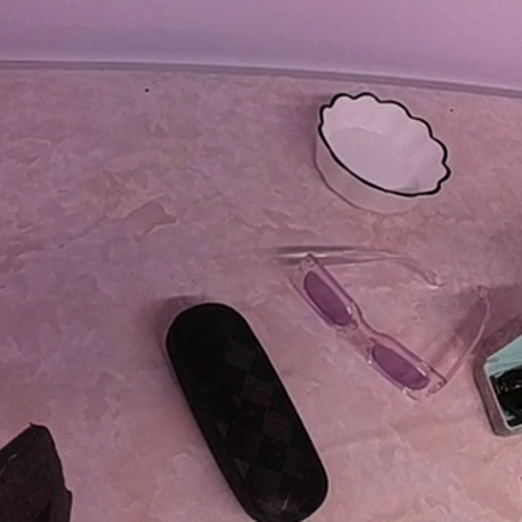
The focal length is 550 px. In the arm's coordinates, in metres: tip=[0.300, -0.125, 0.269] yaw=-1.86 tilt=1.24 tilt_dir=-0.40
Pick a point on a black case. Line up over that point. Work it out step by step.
Black case: at (243, 410)
Spot straight below the gripper: below the image
Error right in the image: about 0.040 m
Error up in the image: about 0.096 m
Image right, in the arm's axes = (cos(yaw), sin(yaw)) = (cos(-1.86), sin(-1.86)) = (-0.285, -0.958)
Image up, in the arm's axes = (-sin(yaw), cos(yaw)) = (0.958, -0.285)
Move = error right * image right + error up * image up = 0.040 * (-0.285, -0.958) + 0.096 * (0.958, -0.285) = (0.081, -0.066) m
Target = tip + move = (0.300, -0.125) + (0.081, -0.066) = (0.381, -0.191) m
Distance to move = sqrt(0.081^2 + (-0.066)^2) = 0.104 m
Already lined up (within 0.02 m)? 0.104 >= 0.02, so no
